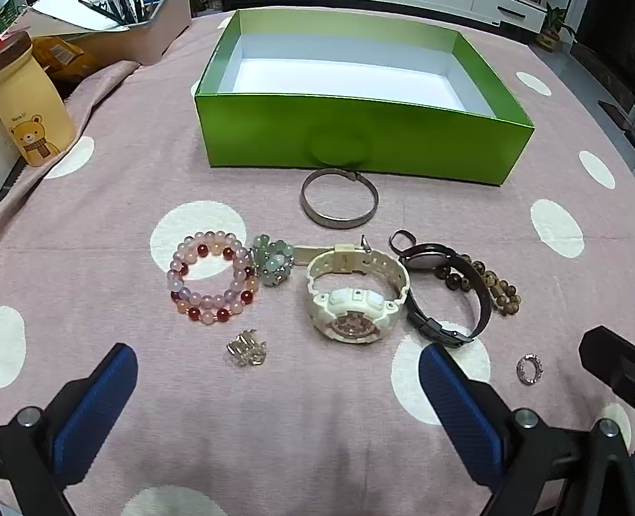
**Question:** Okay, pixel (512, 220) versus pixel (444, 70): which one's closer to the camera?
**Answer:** pixel (512, 220)

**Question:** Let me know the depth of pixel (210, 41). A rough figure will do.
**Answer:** 406 millimeters

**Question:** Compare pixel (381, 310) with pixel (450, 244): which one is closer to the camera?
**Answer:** pixel (381, 310)

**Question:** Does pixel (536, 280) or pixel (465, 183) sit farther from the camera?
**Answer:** pixel (465, 183)

